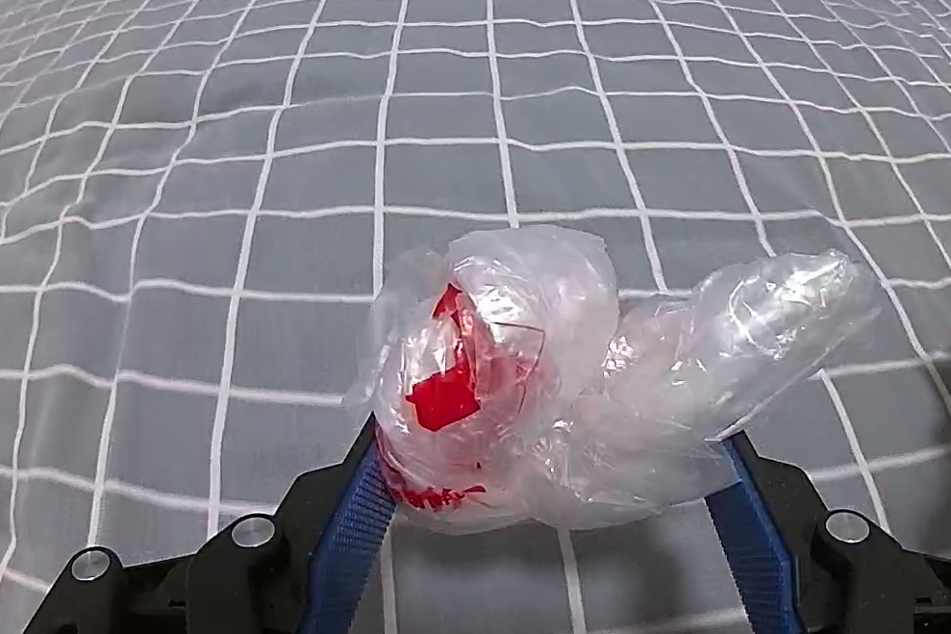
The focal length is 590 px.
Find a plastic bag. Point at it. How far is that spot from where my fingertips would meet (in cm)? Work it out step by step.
Where the fingertips would meet: at (546, 429), depth ≈ 13.1 cm
Plastic bag: at (513, 396), depth ≈ 9.2 cm
Ahead = object depth − fingertip depth = 9.2 − 13.1 = -3.9 cm
Right of the fingertips ≈ -0.5 cm
Down from the fingertips ≈ -1.6 cm
Total distance = √(ahead² + right² + down²) = √((-3.9)² + (-0.5)² + (-1.6)²) = 4.2 cm
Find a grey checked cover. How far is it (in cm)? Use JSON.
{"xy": [176, 122], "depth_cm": 23.5}
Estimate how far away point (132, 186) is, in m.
0.21
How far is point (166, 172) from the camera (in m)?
0.21
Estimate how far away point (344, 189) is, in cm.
21.3
